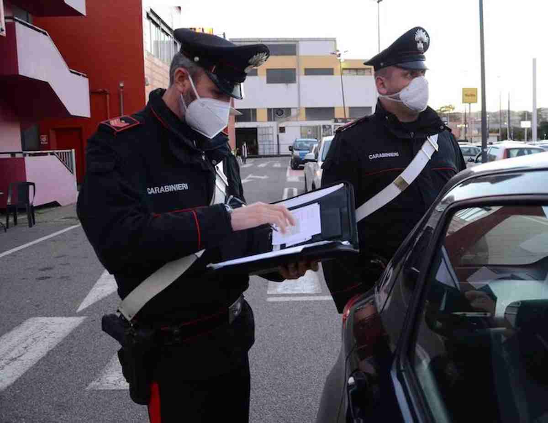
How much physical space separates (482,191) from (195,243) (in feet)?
2.92

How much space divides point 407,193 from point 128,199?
5.71ft

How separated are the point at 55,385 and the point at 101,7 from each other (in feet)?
77.8

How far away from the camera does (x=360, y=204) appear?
3.33 meters

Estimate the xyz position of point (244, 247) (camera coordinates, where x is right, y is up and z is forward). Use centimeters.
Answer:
(-11, -13, 221)

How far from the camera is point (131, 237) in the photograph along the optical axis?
1896 millimetres

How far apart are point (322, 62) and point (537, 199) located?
6645cm

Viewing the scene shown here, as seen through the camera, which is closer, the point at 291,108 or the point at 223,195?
the point at 223,195

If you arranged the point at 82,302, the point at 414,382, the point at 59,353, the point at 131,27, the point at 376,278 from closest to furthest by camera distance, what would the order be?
the point at 414,382 < the point at 376,278 < the point at 59,353 < the point at 82,302 < the point at 131,27

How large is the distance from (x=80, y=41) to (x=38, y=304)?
69.3 feet

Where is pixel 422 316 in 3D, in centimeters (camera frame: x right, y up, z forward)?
(43, -30, 175)

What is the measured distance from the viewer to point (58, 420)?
3729 mm

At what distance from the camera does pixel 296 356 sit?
468 cm

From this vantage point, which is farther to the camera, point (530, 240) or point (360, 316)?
point (360, 316)

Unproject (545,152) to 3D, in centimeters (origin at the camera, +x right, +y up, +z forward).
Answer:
(80, 17, 177)

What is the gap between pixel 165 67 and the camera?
102 ft

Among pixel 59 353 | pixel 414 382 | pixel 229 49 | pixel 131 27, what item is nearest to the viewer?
pixel 414 382

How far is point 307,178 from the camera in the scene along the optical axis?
15766 mm

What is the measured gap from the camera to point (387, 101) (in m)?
3.37

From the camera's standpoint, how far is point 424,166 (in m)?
3.20

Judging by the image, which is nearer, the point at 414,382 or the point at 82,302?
the point at 414,382

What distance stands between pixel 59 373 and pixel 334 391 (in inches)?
118

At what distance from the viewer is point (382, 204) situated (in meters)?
3.21
